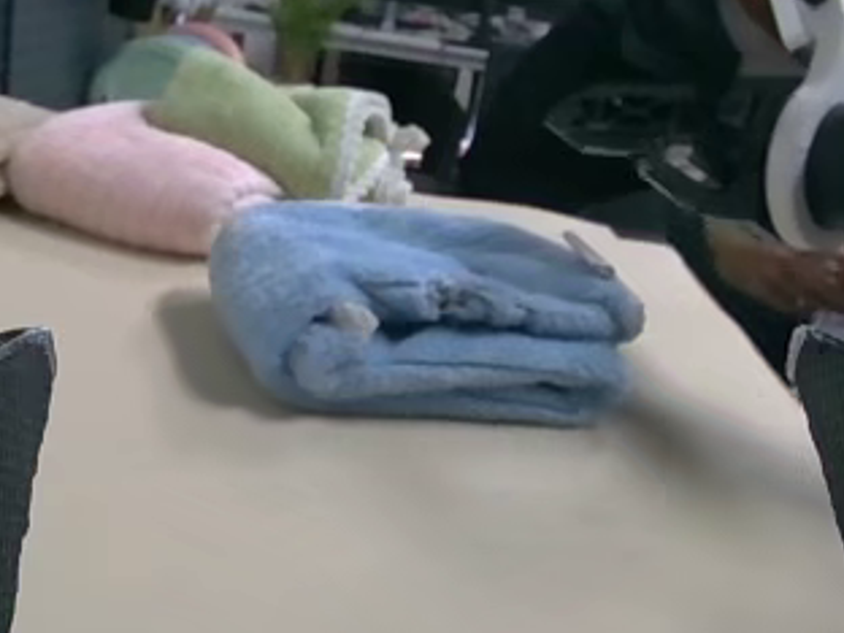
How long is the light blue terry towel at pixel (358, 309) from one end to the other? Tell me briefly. Somewhere around 15.8 cm.
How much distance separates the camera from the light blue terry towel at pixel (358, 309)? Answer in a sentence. It's about 36.1 cm away.
